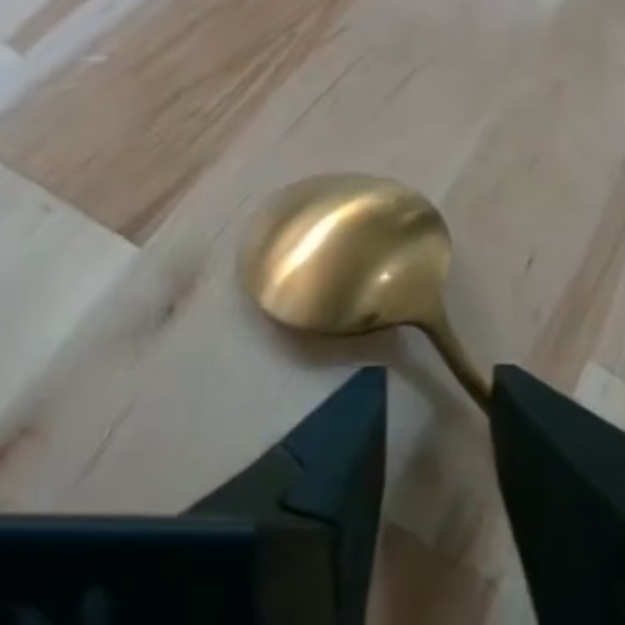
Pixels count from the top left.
**Question:** TCP to the small gold metal spoon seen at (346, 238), side/vertical/depth components (millimeters)? Format: JSON Positive means left and up and forward.
**Answer:** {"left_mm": 18, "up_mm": 25, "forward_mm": 13}

